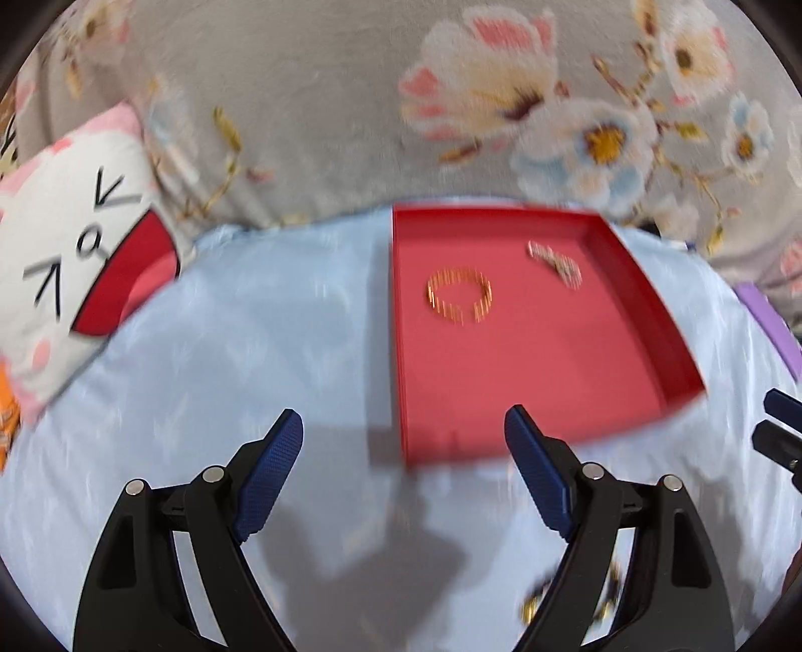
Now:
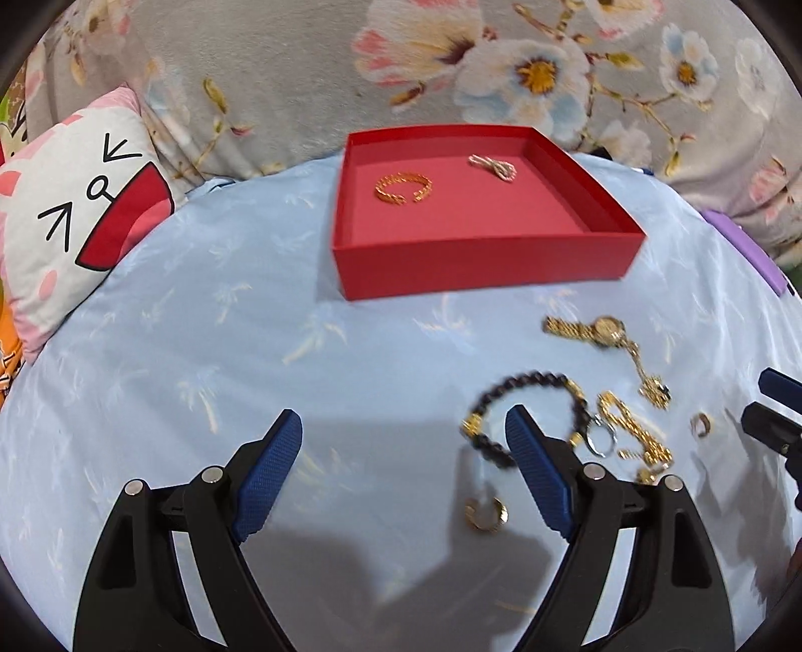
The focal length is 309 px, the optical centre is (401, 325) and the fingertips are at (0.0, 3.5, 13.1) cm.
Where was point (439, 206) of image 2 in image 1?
[498, 323]
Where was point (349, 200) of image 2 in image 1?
[398, 305]
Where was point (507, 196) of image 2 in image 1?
[571, 312]
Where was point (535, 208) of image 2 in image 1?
[601, 332]
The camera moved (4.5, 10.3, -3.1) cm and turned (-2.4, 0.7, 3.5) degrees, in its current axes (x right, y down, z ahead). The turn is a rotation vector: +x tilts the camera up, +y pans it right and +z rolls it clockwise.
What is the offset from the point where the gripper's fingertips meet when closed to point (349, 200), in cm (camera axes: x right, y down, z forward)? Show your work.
Match in image 1: (398, 305)
Lens distortion: too large to triangulate
Estimated depth: about 26.7 cm
Right of the camera: about -4.8 cm
Down from the camera: about -11.6 cm
Offset = (right, down, depth) - fingertips = (-4.8, -11.6, 26.7) - (0.0, 3.5, 13.1) = (-4.8, -15.1, 13.6) cm
If I closed now, would that point be between the fingertips? no
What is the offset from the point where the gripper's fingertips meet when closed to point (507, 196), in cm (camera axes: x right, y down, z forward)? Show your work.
Match in image 1: (571, 312)
Lens distortion: too large to triangulate
Estimated depth: about 29.5 cm
Right of the camera: about 11.3 cm
Down from the camera: about -13.7 cm
Offset = (right, down, depth) - fingertips = (11.3, -13.7, 29.5) - (0.0, 3.5, 13.1) = (11.3, -17.2, 16.4) cm
If I closed now, would that point be between the fingertips? no
